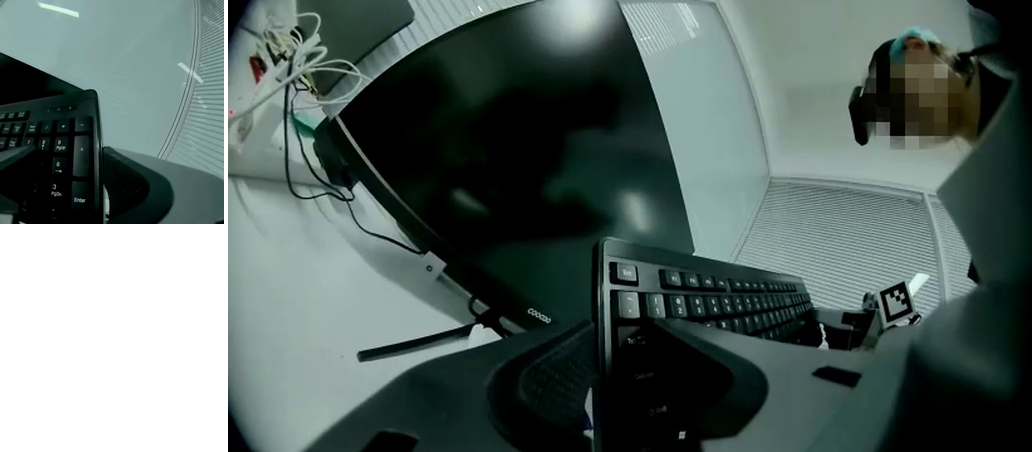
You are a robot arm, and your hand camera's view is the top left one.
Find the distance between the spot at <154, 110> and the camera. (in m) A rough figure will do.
approximately 0.62 metres
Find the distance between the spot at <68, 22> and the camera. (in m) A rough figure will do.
approximately 0.46 metres
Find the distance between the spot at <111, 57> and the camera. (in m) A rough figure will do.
approximately 0.54 metres
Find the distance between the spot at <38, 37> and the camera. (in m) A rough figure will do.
approximately 0.43 metres
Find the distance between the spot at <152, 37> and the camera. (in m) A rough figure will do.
approximately 0.57 metres
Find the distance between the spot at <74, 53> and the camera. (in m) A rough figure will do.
approximately 0.49 metres
